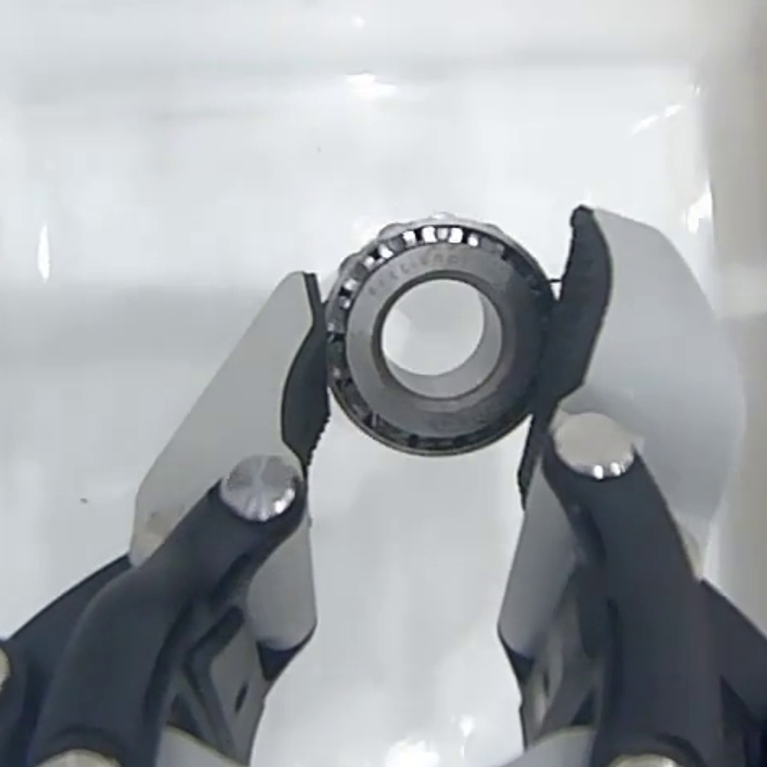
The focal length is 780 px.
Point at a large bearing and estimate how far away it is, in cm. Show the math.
Location: (464, 407)
Edge pixels: (410, 450), (457, 218)
Size in pixels = √((457 - 410)² + (450 - 218)²) = 237 px
Physical size ≈ 3.9 cm
Distance from the camera = focal length × physical size / size in pixels = 780 × 3.9 / 237 = 12.8 cm
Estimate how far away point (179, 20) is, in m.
0.150
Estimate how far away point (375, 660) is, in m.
0.168
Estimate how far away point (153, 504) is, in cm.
8.8
